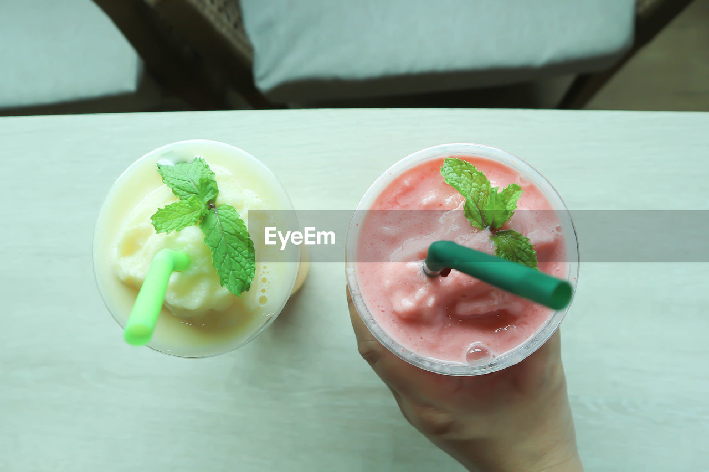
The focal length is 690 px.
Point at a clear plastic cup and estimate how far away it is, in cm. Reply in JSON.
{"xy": [452, 364], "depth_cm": 29.6}
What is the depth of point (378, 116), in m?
0.378
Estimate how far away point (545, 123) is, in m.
0.375
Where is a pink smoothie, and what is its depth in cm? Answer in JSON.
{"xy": [455, 295], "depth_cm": 29.8}
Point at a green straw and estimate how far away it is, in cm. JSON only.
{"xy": [498, 274], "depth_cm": 23.1}
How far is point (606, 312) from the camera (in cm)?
36.2
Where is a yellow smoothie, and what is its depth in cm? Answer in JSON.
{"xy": [195, 285], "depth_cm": 30.1}
